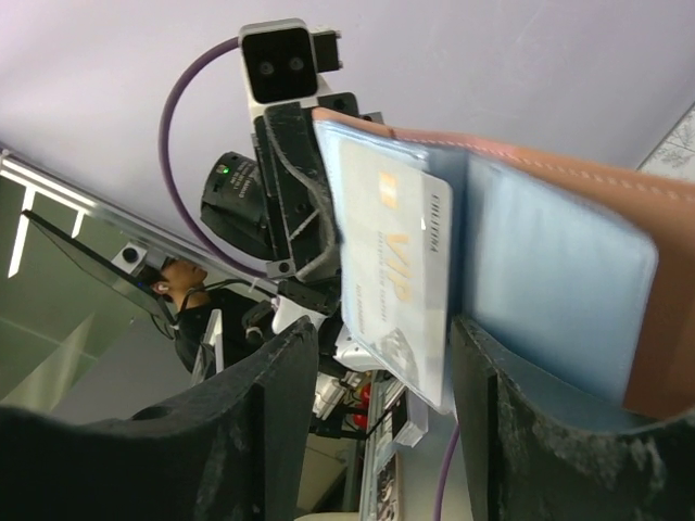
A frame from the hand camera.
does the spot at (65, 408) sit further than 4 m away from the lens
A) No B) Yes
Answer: A)
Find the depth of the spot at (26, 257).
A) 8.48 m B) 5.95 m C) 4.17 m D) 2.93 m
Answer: D)
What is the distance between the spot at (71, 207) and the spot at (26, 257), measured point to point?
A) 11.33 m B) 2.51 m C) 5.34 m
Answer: B)
